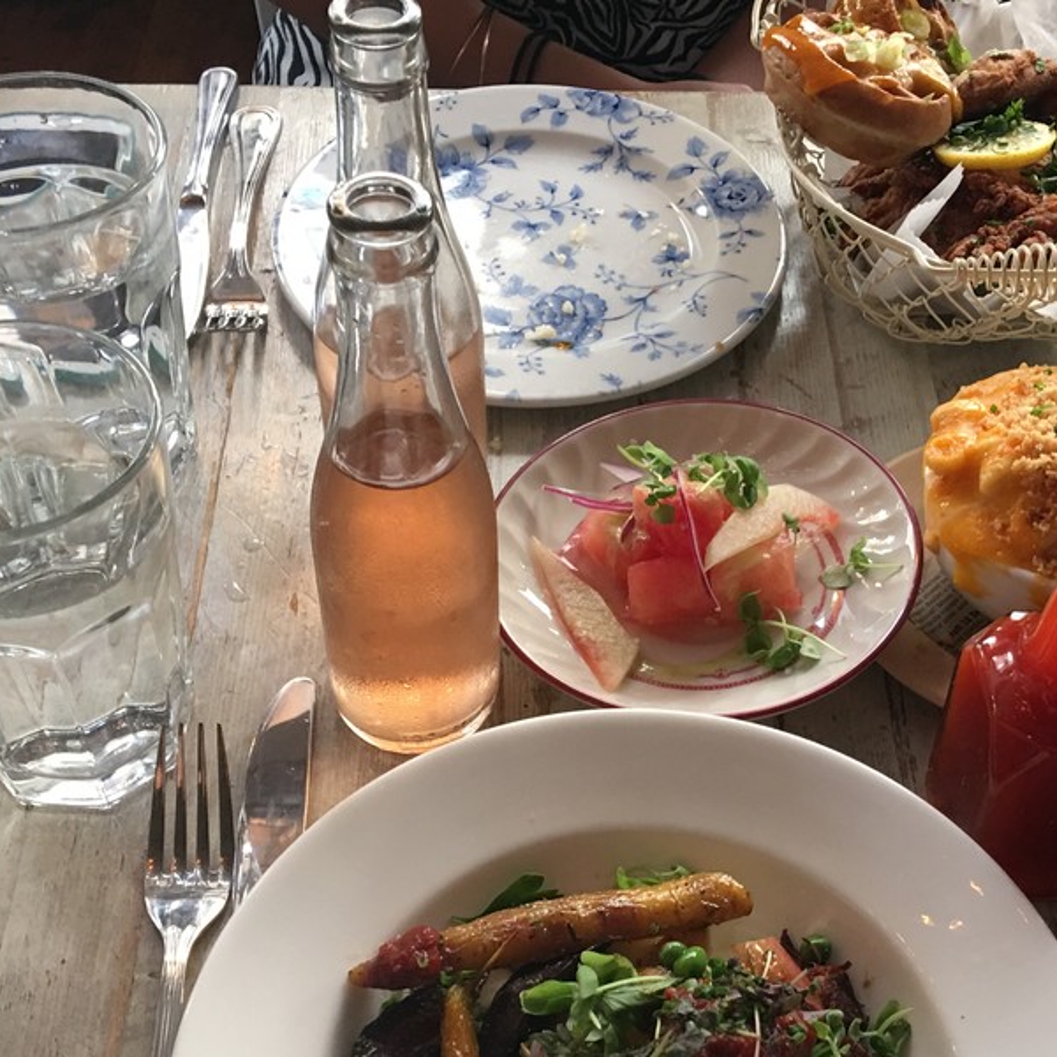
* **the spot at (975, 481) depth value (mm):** 647
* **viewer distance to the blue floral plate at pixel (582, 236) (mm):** 822
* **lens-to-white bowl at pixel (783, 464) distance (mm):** 712
